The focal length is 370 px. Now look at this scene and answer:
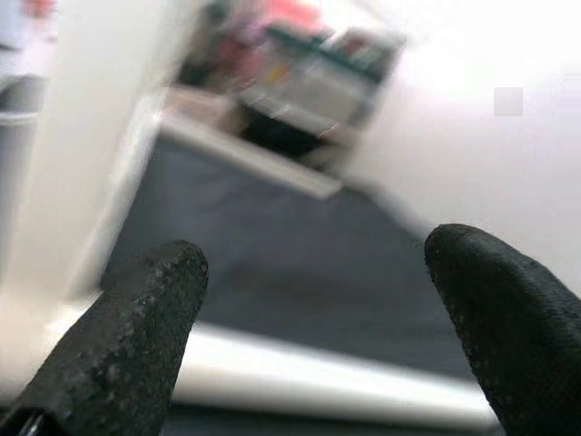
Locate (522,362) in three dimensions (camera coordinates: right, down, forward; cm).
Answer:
(4.1, 2.6, 6.6)

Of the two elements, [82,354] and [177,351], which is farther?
[177,351]

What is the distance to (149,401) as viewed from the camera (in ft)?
0.214

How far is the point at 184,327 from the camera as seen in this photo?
8.3 cm

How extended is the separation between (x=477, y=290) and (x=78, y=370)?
0.076 metres

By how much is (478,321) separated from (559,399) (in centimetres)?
2.1

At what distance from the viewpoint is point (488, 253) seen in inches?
3.06

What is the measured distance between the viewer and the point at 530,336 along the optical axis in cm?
6.5

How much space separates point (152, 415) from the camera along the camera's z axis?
0.066 meters

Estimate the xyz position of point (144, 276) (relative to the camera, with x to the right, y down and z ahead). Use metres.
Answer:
(-0.030, 0.012, 0.074)

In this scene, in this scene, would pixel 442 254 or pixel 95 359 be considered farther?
pixel 442 254

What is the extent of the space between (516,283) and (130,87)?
0.434ft

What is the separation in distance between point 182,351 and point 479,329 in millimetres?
65

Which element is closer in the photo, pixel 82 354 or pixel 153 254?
pixel 82 354

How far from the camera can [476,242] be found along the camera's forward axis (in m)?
0.083

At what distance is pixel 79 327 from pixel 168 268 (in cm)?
2.0

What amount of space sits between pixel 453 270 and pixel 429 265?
0.54 inches

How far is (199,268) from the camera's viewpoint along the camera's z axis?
94 mm

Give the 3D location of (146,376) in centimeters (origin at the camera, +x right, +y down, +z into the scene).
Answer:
(-2.6, 2.8, 6.5)

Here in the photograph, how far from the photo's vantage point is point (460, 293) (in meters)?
0.086

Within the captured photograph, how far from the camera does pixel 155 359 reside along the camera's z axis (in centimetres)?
6.8
